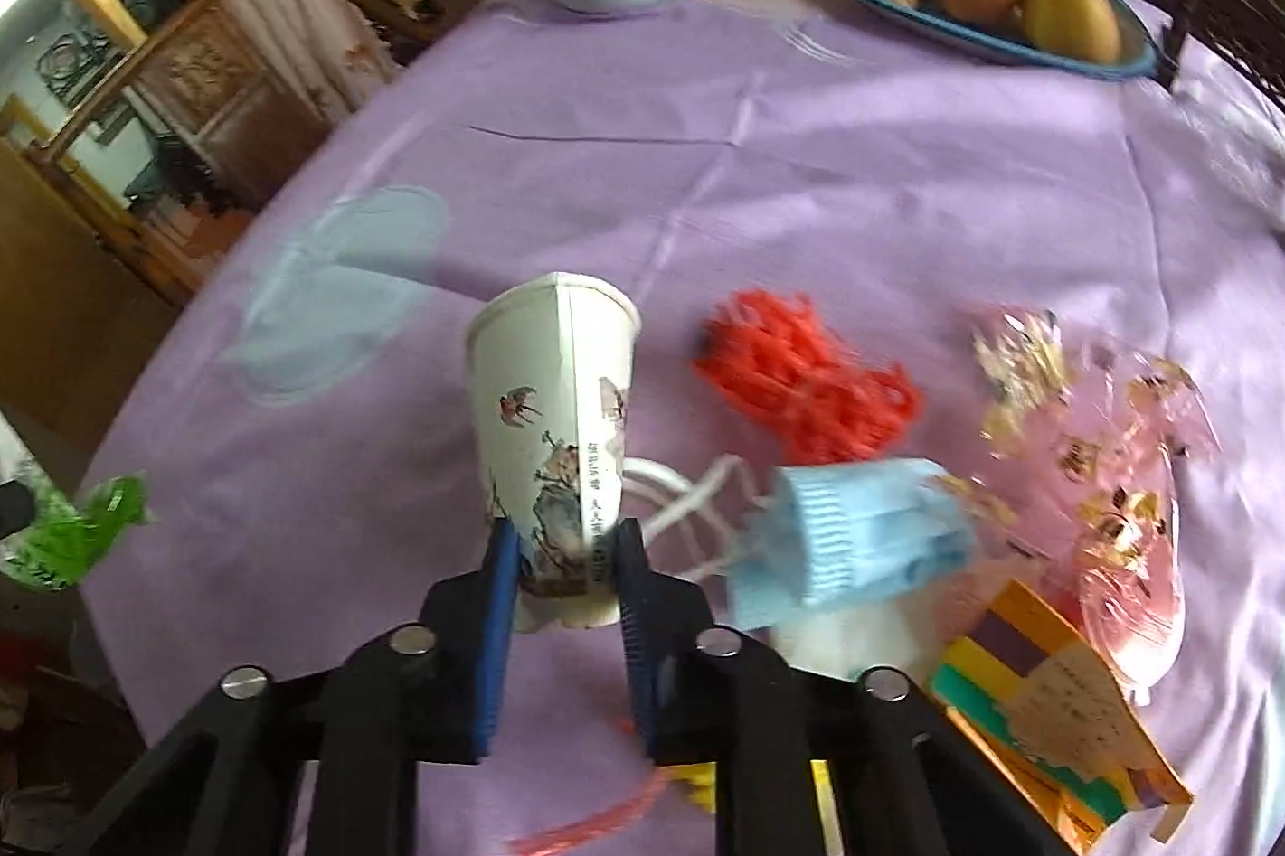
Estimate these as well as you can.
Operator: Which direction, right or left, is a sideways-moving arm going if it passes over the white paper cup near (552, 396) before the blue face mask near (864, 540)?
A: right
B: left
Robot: A
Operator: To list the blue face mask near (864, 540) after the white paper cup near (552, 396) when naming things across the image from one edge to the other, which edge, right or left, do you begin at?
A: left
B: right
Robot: A
